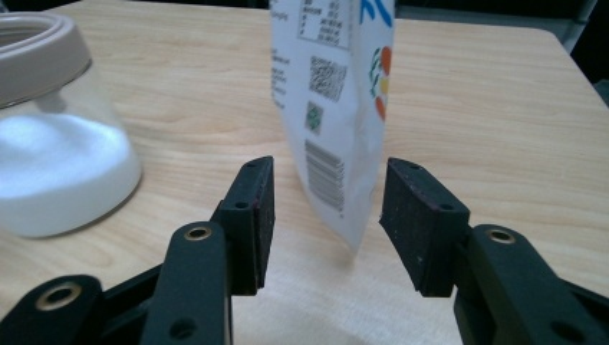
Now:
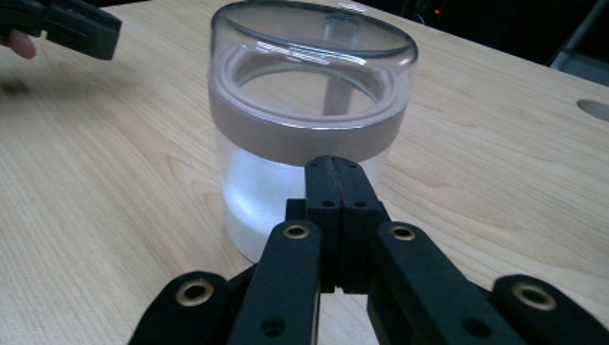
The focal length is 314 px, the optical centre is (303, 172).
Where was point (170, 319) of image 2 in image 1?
on the gripper
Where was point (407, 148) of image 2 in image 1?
[158, 101]
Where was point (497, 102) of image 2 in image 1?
[259, 47]
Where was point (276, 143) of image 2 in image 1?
out of view
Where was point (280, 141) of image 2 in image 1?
out of view
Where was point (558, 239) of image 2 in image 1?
[267, 126]
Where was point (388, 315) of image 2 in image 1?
on the gripper
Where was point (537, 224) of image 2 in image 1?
[254, 121]
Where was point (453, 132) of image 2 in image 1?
[207, 79]
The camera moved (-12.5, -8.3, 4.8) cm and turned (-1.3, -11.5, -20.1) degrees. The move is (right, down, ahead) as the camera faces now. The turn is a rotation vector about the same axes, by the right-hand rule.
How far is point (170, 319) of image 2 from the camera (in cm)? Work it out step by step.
In image 1: it moves with the camera, so can't triangulate
Estimated depth ~ 5.1 cm
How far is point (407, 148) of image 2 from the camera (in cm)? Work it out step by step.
In image 1: (158, 101)
Lens distortion: small
Corrected for the turn = (158, 101) rotated by (1.3, 11.5, 20.1) degrees = (259, 65)
Shift in x = 259 - 407 = -148 px
Pixels from centre = 259 - 303 = -44 px
Depth = (focal length * move right - pixels from centre * move ahead) / shift = (314 * (-12.5) - (-44) * 4.8) / (-148) = (-3925 - (-211.2)) / (-148) = -3713.8 / (-148) = 25.1 cm
